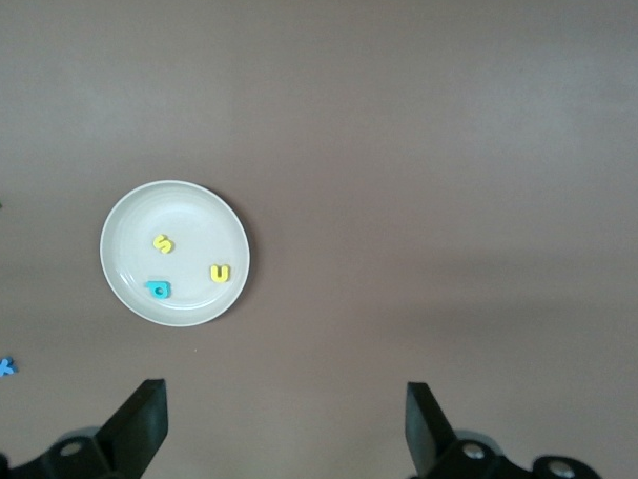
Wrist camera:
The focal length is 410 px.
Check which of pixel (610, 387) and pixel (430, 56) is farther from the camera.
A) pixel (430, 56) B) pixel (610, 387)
B
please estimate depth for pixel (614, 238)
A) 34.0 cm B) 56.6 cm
B
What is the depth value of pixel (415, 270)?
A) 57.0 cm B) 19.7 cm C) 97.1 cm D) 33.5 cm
A
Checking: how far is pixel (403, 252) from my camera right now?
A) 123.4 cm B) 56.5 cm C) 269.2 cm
B
